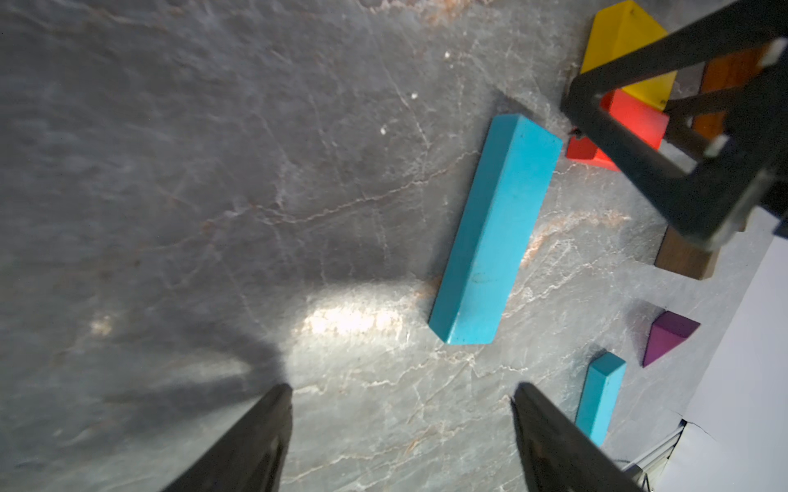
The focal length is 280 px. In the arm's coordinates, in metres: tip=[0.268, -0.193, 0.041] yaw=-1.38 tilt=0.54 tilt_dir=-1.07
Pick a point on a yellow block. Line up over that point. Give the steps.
Yellow block: pixel (625, 28)
Going straight down, the gripper lands at: (367, 353)
Error right in the image ≈ 0.111 m
Error up in the image ≈ 0.120 m
Image right, in the arm's axes = (cos(yaw), sin(yaw)) = (cos(-1.38), sin(-1.38)) = (0.190, -0.982)
Image up, in the arm's axes = (-sin(yaw), cos(yaw)) = (0.982, 0.190)
Move = error right * image right + error up * image up = 0.111 * (0.190, -0.982) + 0.120 * (0.982, 0.190) = (0.139, -0.086) m
Goal = tip + move = (0.268, -0.193) + (0.139, -0.086) = (0.407, -0.279) m
Length of the move = sqrt(0.139^2 + (-0.086)^2) = 0.163 m
Lined up before the move (within 0.02 m)? 0.163 >= 0.02, so no
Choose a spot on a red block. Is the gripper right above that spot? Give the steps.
Red block: pixel (636, 115)
Going straight down, the gripper lands at: (367, 353)
Error right in the image ≈ 0.130 m
Error up in the image ≈ 0.090 m
Image right, in the arm's axes = (cos(yaw), sin(yaw)) = (cos(-1.38), sin(-1.38)) = (0.190, -0.982)
Image up, in the arm's axes = (-sin(yaw), cos(yaw)) = (0.982, 0.190)
Move = error right * image right + error up * image up = 0.130 * (0.190, -0.982) + 0.090 * (0.982, 0.190) = (0.113, -0.111) m
Goal = tip + move = (0.268, -0.193) + (0.113, -0.111) = (0.381, -0.304) m
Length of the move = sqrt(0.113^2 + (-0.111)^2) = 0.158 m
Lined up (within 0.02 m)? 0.158 >= 0.02, so no
